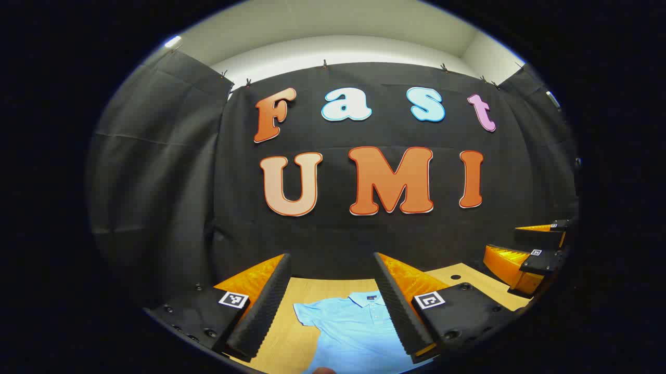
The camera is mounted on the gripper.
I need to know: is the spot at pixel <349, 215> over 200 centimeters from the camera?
No.
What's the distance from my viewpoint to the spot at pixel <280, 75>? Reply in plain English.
83.8 centimeters or so.
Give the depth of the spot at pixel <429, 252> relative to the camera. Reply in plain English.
Around 66.1 centimeters.
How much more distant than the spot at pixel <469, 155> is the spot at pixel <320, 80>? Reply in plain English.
About 17.3 centimeters.
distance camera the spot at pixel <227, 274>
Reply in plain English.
It's 67.5 centimeters away.
